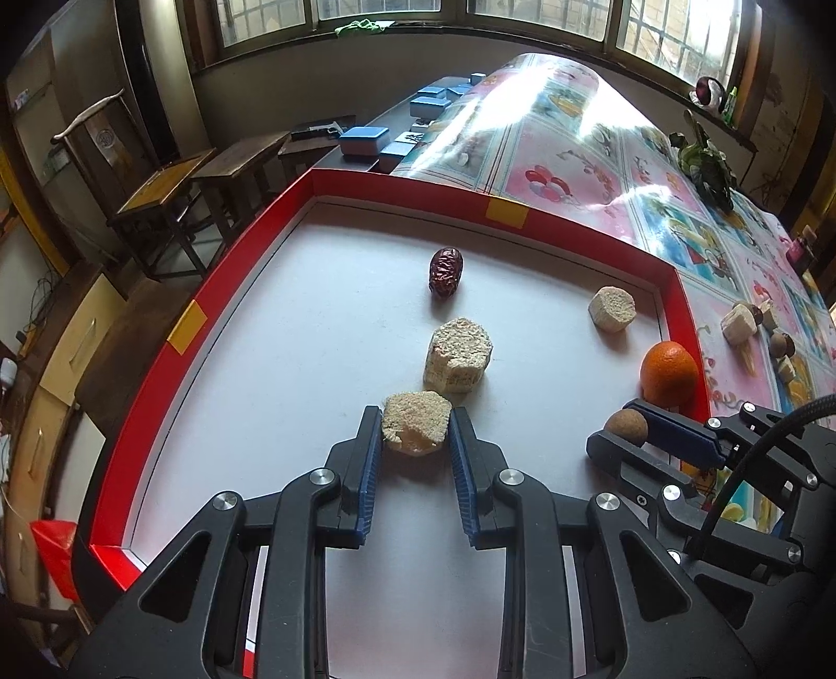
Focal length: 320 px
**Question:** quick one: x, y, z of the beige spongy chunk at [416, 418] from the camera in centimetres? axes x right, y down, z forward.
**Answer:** (0.1, 2.8, 11.5)

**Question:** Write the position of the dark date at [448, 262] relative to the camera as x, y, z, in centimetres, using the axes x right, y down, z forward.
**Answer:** (1.7, -4.0, 15.8)

